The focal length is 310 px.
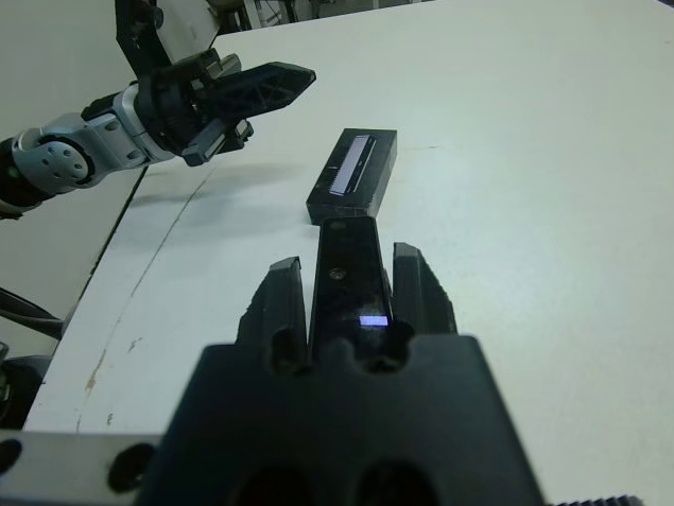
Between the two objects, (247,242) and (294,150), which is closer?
(247,242)

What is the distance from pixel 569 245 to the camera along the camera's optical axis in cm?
22.3

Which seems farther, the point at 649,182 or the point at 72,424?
the point at 649,182

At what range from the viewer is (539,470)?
14.5 centimetres

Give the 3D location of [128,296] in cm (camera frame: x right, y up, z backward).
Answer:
(-17.0, -3.6, -26.1)

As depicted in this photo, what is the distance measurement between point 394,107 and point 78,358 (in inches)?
15.35

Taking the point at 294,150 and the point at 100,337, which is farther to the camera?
the point at 294,150

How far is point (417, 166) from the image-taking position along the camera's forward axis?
1.007ft

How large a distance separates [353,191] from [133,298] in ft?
0.655

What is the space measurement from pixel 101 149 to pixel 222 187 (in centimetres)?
10.2

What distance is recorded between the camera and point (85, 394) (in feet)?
0.695

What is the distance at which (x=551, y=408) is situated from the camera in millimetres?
161

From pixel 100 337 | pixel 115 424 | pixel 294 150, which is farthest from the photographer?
pixel 294 150

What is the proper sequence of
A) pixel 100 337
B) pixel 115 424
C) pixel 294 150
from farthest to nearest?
pixel 294 150
pixel 100 337
pixel 115 424

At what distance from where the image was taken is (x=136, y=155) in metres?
0.290

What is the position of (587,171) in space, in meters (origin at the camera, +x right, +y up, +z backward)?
(0.215, 0.070, -0.266)

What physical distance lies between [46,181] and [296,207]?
224 millimetres

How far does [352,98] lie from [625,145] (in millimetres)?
294

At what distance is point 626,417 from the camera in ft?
0.498

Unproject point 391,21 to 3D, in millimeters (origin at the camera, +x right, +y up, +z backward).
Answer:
(95, 402, -565)

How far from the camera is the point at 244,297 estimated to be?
0.790 ft

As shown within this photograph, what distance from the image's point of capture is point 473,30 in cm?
48.5
